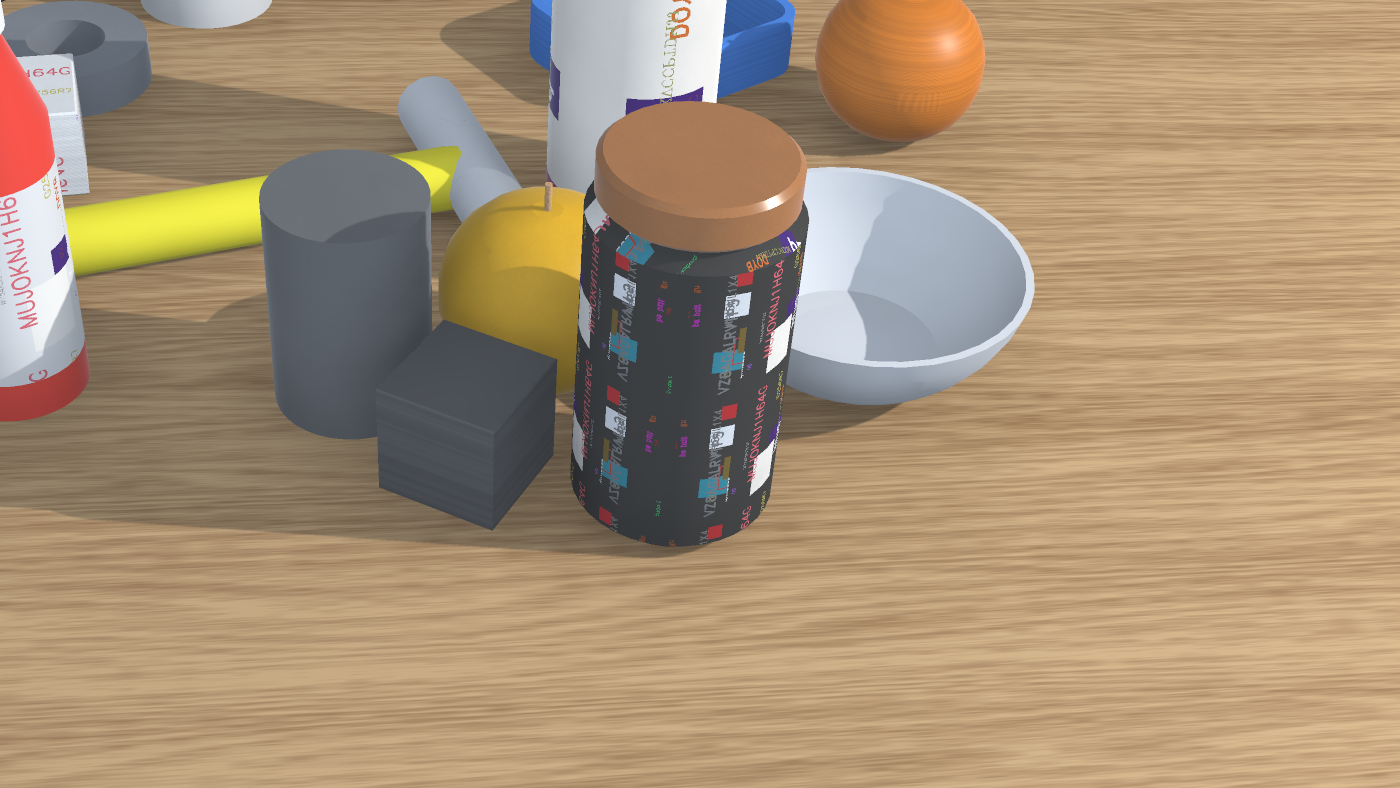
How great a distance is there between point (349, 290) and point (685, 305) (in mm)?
122

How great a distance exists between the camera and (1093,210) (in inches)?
30.66

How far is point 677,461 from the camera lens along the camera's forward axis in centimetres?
57.1

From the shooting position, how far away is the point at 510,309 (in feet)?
2.008

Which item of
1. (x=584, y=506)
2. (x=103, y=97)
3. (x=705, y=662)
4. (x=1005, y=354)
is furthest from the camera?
(x=103, y=97)

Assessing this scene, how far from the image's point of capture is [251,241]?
70.1 cm

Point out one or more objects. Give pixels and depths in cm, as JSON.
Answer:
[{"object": "bowl", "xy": [900, 288], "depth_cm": 71.0}, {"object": "block", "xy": [466, 423], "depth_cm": 57.7}]

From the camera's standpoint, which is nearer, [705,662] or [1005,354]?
[705,662]

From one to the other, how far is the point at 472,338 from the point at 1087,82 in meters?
0.380

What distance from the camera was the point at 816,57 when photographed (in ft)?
2.608

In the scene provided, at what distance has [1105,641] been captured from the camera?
586mm

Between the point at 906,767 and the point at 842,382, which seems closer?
the point at 906,767

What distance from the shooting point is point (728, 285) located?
53.1 centimetres

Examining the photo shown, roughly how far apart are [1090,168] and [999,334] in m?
0.197

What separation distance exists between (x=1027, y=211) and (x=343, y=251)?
0.316 metres

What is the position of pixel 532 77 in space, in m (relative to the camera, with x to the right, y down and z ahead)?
(-0.074, -0.140, 0.825)

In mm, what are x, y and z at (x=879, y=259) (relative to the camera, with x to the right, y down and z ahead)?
(69, -52, 714)

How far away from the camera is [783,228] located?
53.4cm
